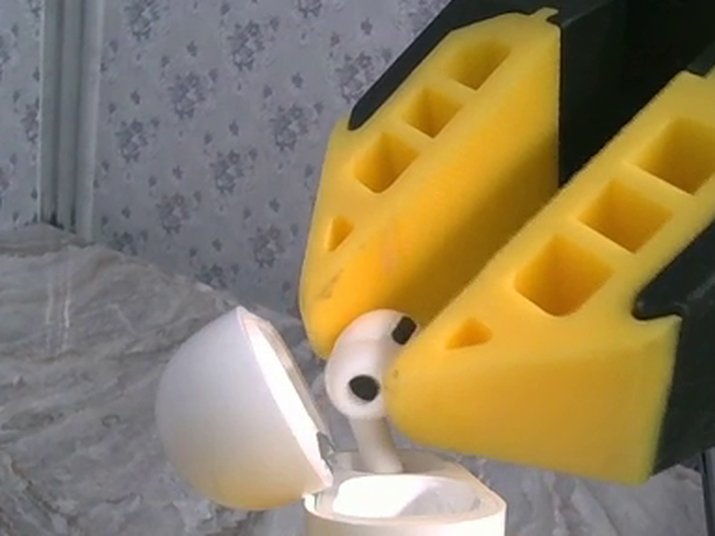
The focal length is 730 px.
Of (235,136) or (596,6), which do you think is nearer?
(596,6)

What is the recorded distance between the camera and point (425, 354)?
96 mm

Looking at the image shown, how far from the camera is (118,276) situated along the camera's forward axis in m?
0.724

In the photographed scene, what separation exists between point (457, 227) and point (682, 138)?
0.041m

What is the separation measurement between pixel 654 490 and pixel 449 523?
0.589 m

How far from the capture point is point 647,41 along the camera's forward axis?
0.130 meters

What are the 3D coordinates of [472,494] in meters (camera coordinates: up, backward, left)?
(-0.025, -0.080, -0.013)

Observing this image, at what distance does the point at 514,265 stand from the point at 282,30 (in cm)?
66.0

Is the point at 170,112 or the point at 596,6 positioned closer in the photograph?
the point at 596,6

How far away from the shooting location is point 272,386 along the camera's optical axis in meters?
0.069

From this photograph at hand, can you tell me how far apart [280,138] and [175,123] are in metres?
0.120

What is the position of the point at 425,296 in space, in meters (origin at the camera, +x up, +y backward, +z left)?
(-0.005, -0.129, -0.012)

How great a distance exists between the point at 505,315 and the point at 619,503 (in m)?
0.530

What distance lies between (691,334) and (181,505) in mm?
432

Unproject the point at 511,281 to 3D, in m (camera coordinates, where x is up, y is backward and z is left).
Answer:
(-0.002, -0.096, -0.020)

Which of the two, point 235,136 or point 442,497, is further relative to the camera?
point 235,136

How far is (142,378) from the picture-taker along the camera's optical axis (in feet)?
1.901

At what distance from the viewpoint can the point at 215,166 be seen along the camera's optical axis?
2.566ft

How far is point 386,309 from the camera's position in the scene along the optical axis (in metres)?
0.116

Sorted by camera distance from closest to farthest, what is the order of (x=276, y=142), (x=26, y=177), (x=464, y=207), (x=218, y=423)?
(x=218, y=423)
(x=464, y=207)
(x=276, y=142)
(x=26, y=177)

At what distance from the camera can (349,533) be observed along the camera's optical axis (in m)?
0.068

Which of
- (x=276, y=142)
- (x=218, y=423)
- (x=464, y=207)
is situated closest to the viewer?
(x=218, y=423)

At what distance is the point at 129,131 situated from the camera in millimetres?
805
